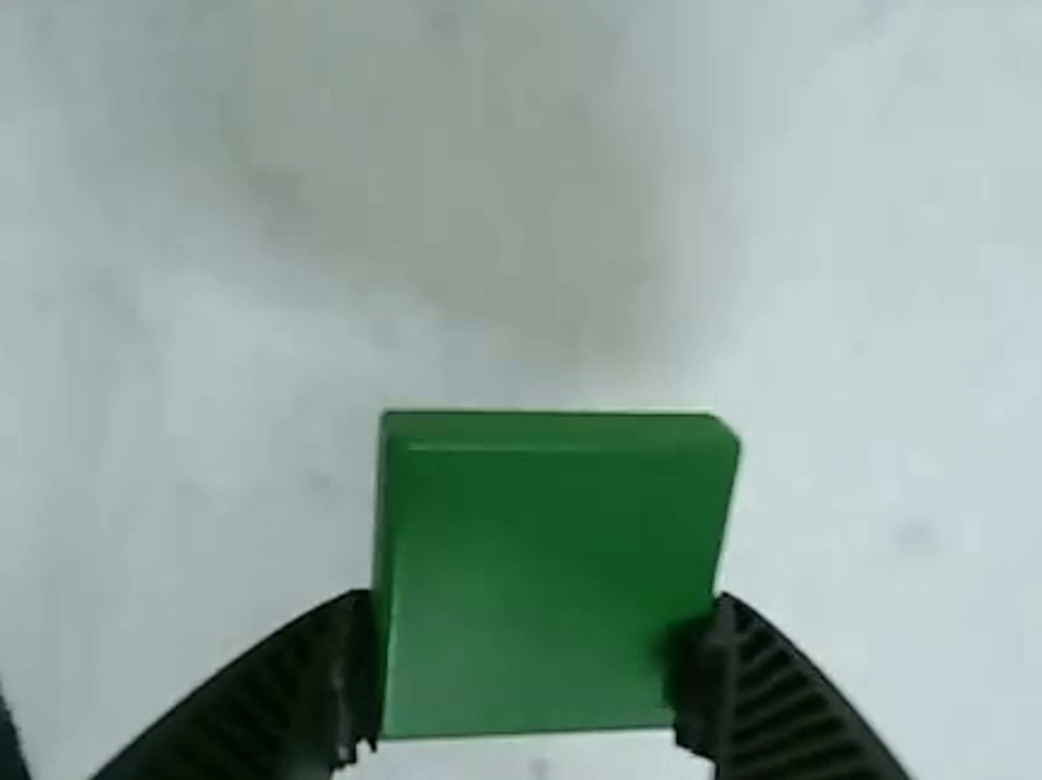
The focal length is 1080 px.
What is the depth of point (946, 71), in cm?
12.7
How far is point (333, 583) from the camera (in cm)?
18.2
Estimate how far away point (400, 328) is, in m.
0.16
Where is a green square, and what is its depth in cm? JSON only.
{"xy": [554, 571], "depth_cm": 12.2}
